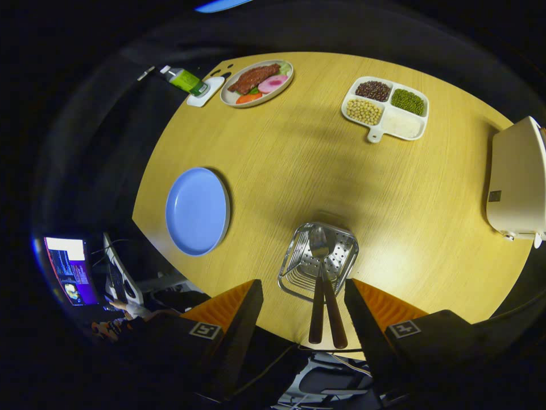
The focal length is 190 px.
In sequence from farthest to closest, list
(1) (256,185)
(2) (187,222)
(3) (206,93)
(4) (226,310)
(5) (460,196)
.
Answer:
(3) (206,93) > (2) (187,222) > (1) (256,185) > (5) (460,196) > (4) (226,310)

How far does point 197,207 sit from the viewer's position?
402mm

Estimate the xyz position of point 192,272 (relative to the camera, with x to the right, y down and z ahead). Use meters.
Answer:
(-0.206, 0.184, 0.404)

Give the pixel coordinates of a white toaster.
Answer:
(523,182)

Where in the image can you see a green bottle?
[185, 80]

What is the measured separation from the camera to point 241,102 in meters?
0.400

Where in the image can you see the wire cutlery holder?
(317, 262)

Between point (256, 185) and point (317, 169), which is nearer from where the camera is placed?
point (317, 169)

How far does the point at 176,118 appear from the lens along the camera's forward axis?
21.06 inches

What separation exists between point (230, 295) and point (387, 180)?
273 millimetres

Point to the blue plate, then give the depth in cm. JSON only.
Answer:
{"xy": [197, 210], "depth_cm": 40.1}

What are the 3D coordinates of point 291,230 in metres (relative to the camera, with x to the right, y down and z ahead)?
(0.030, 0.050, 0.310)

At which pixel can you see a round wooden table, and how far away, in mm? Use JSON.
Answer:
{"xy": [302, 171], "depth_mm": 318}

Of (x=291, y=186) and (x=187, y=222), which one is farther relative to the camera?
(x=187, y=222)

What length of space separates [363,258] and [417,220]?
0.364ft

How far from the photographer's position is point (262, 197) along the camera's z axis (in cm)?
34.4

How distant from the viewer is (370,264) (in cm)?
24.4

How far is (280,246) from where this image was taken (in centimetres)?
31.5

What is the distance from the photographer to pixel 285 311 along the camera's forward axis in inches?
11.64

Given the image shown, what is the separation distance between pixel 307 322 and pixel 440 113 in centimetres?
52.9

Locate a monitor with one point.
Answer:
[70,269]

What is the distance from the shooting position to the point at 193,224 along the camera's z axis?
1.324 ft

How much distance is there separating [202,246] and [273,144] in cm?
28.3
